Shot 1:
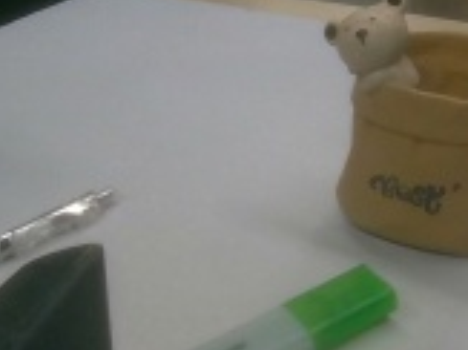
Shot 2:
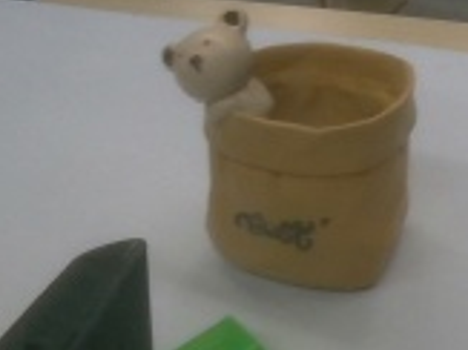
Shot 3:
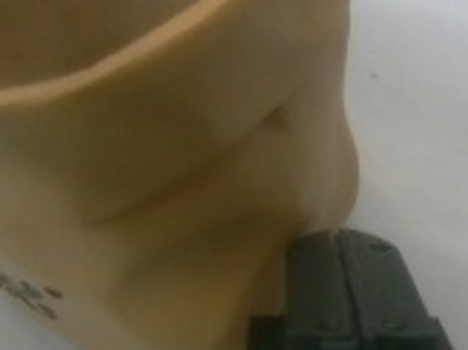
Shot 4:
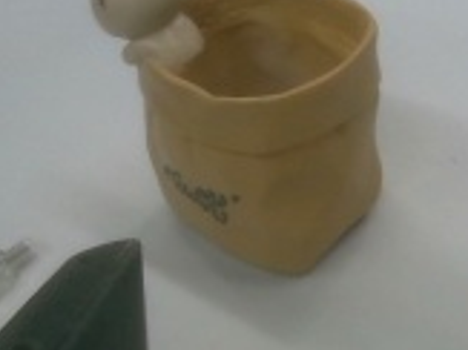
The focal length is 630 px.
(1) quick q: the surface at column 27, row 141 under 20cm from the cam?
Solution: no
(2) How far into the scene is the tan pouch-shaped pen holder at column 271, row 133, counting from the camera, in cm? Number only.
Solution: 17.6
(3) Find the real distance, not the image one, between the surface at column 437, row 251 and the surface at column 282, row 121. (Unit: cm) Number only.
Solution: 8.4
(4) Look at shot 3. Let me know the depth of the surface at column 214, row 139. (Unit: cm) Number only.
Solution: 7.0
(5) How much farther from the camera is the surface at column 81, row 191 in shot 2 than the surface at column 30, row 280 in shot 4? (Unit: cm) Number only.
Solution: 9.3
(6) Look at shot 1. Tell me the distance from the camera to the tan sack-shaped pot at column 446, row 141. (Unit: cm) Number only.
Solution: 23.7
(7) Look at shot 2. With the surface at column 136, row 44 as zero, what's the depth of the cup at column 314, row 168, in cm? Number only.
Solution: -27.8
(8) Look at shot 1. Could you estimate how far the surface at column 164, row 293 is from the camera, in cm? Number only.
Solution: 27.2
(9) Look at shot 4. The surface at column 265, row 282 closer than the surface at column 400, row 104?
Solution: yes
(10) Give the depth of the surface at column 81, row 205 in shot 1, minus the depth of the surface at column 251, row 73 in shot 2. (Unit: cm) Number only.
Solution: 10.7
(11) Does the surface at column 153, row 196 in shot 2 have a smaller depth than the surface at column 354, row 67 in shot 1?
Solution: no
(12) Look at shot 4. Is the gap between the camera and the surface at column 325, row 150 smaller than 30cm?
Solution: yes
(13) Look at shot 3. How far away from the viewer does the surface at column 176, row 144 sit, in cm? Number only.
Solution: 6.8
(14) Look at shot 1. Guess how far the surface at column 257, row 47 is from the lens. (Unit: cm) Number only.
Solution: 50.0
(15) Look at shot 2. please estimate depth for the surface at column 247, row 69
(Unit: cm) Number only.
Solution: 21.7
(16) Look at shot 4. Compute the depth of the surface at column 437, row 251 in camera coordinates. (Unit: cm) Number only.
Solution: 21.6
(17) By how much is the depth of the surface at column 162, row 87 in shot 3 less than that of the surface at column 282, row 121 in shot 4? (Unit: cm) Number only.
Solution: 11.2
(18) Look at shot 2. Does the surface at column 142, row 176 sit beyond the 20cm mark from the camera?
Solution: yes
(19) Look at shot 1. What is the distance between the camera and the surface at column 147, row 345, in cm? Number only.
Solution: 24.8
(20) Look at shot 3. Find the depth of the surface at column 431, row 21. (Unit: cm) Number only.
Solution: 16.5
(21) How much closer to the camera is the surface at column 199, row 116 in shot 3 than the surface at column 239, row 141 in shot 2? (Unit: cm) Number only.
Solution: 15.3
